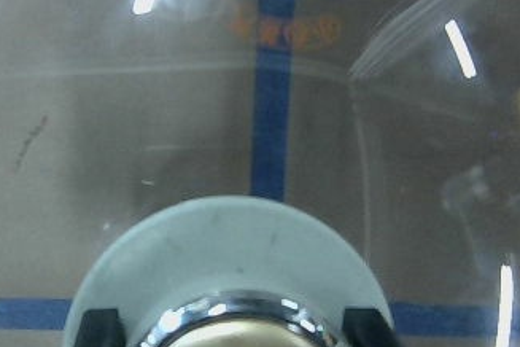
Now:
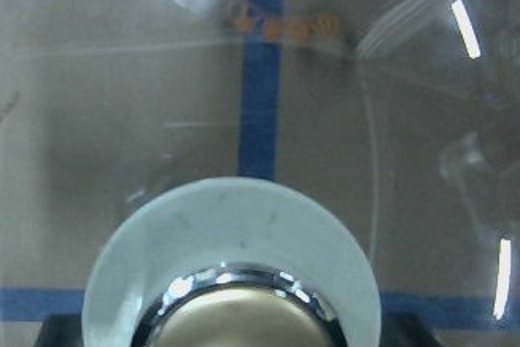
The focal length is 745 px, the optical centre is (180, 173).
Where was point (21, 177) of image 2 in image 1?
[48, 195]
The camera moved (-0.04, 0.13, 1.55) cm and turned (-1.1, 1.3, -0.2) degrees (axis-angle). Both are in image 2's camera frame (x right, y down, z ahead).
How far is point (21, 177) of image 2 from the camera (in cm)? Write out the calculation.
Same point in image 1: (48, 195)
Lens distortion: small
With the camera's turn undone = (48, 195) rotated by (1.1, -1.3, 0.2) degrees = (30, 180)
Disparity in x = 30 - 21 = 9 px, too small to triangulate
Depth by eye ≈ 20.4 cm
